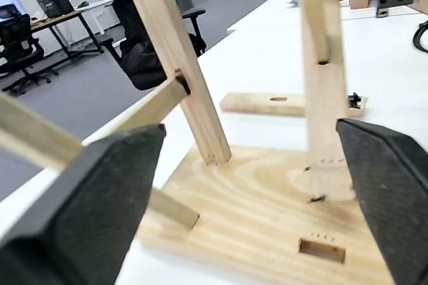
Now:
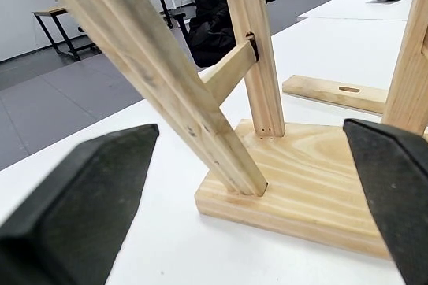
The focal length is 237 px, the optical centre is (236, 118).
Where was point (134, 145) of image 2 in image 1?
on the gripper
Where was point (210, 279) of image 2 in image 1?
out of view
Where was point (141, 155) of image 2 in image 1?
on the gripper
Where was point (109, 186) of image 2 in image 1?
on the gripper
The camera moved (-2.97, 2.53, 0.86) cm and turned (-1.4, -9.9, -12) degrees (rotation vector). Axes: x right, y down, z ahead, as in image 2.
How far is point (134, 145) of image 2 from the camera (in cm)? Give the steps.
In image 1: it moves with the camera, so can't triangulate
Depth by eye ≈ 8.2 cm
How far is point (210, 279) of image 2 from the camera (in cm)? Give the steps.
In image 1: out of view, so can't triangulate
Depth by eye ≈ 19.2 cm
